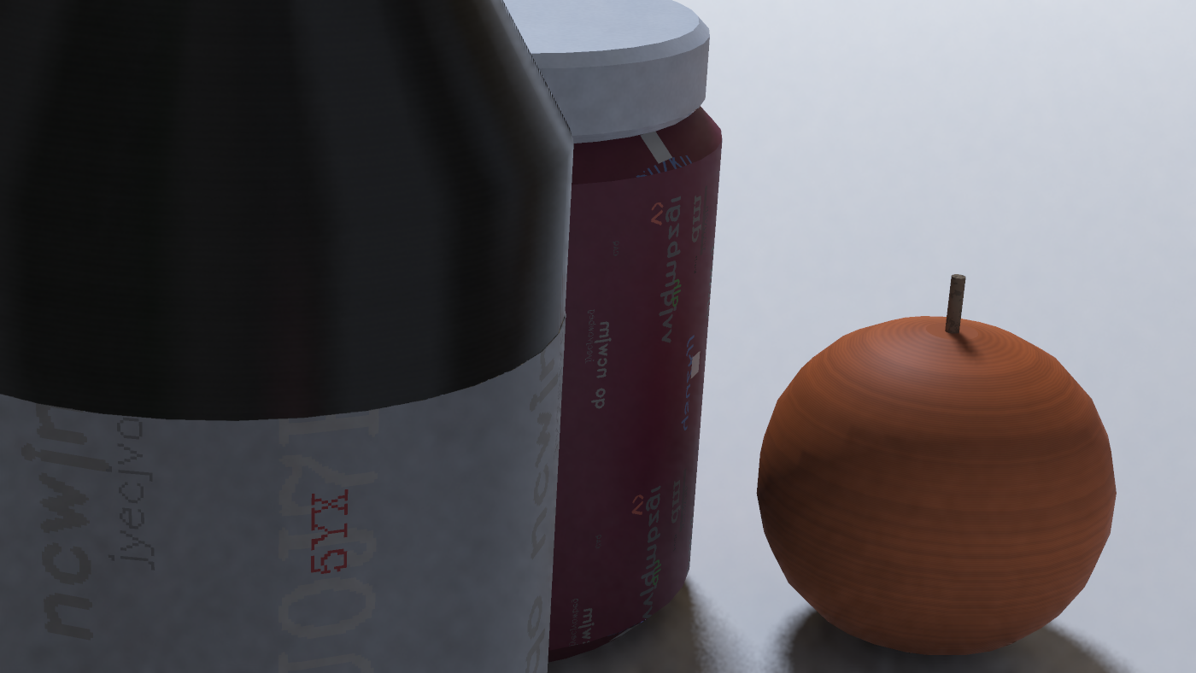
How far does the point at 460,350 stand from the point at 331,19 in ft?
0.104

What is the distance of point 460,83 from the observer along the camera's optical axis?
0.183 metres

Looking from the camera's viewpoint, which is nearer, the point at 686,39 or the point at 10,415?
the point at 10,415

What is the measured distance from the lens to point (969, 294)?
574 millimetres

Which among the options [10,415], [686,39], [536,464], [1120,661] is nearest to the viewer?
[10,415]

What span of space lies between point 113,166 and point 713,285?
15.92 inches

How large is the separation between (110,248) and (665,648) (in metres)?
0.213

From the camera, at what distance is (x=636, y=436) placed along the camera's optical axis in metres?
0.348

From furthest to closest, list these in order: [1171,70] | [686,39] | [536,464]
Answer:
[1171,70] → [686,39] → [536,464]

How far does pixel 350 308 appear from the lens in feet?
0.578

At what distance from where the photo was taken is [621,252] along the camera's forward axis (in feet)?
1.093

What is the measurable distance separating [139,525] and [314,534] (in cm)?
1.5

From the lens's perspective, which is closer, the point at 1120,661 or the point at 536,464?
the point at 536,464

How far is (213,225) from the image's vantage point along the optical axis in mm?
170

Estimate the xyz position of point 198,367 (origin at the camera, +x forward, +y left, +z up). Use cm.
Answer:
(17.4, 3.4, -0.3)

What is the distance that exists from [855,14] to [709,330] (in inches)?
18.79

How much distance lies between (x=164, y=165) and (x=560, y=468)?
6.95 inches

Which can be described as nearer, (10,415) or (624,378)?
(10,415)

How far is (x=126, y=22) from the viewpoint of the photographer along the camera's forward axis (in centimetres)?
17.3

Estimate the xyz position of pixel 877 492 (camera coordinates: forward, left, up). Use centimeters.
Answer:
(34.2, -4.7, -2.6)

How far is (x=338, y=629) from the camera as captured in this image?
0.186 metres

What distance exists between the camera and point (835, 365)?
14.10 inches

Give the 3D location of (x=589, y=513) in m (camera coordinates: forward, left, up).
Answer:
(0.346, 0.001, -0.030)
